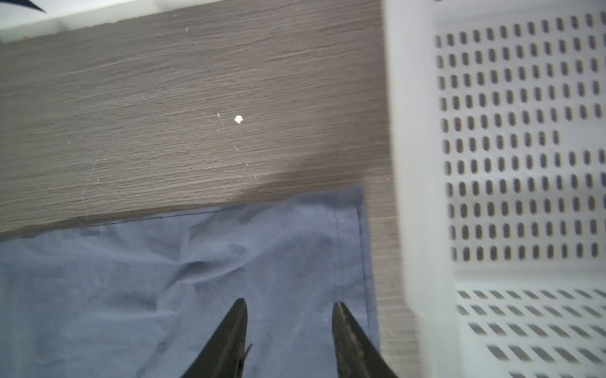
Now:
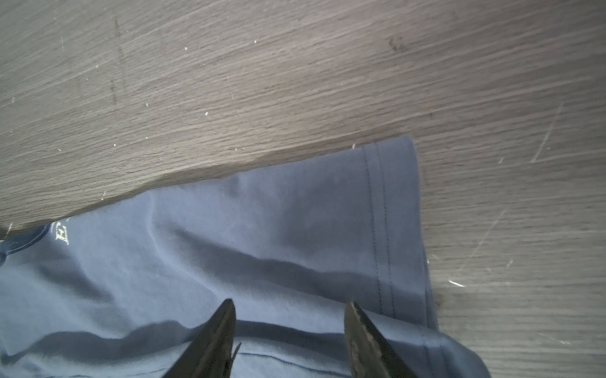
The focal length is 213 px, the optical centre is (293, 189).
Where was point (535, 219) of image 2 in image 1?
out of view
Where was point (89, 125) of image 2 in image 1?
[107, 292]
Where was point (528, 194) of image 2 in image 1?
out of view
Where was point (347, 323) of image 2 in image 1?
on the gripper
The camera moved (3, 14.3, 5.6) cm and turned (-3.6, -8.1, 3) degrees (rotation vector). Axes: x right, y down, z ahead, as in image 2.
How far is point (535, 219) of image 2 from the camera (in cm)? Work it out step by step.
Match in image 1: out of view, so can't triangulate
Depth: about 10.4 cm
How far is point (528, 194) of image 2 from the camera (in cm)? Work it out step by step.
Match in image 1: out of view, so can't triangulate
Depth: about 10.4 cm
